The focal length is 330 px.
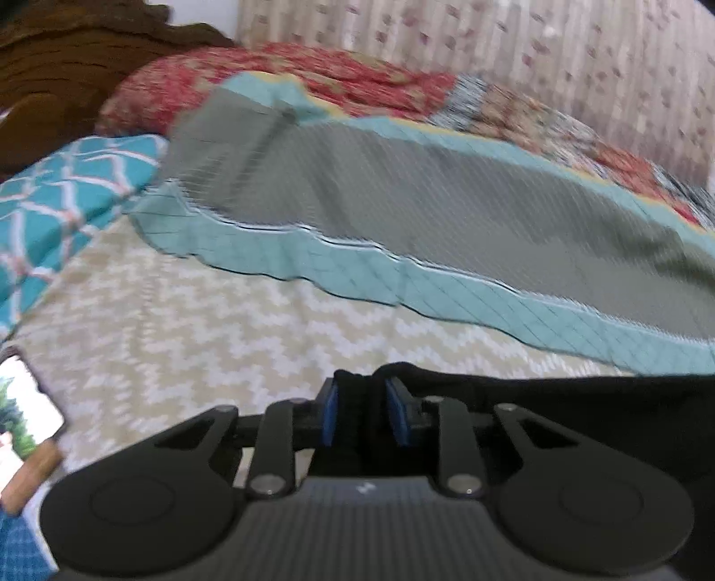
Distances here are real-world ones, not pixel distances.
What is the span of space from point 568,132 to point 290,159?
70.6cm

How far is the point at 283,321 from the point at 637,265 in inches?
20.25

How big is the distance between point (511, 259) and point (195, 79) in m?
0.624

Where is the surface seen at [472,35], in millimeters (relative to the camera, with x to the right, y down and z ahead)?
(336, -852, 750)

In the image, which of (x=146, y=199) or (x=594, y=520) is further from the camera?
(x=146, y=199)

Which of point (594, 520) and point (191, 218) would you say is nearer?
point (594, 520)

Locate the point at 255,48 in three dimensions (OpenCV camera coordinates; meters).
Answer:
(-0.303, -0.701, 0.669)

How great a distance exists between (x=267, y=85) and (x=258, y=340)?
1.652 ft

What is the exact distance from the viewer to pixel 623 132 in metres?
0.795

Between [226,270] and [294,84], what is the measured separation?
0.418 meters

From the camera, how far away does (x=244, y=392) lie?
0.708ft

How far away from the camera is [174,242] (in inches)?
14.30

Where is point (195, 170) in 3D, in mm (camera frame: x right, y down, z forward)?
(-256, -201, 420)

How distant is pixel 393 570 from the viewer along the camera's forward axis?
3.8 centimetres

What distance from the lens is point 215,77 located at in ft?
1.553

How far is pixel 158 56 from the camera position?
558 millimetres

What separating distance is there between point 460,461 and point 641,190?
0.757 metres

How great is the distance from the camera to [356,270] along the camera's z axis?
33.6 cm

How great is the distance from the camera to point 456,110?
665 millimetres

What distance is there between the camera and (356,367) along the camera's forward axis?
24.1 centimetres

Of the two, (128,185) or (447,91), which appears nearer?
(128,185)

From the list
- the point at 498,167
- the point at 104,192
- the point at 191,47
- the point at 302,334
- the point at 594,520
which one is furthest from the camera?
the point at 191,47

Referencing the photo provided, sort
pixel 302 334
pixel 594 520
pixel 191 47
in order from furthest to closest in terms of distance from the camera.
1. pixel 191 47
2. pixel 302 334
3. pixel 594 520
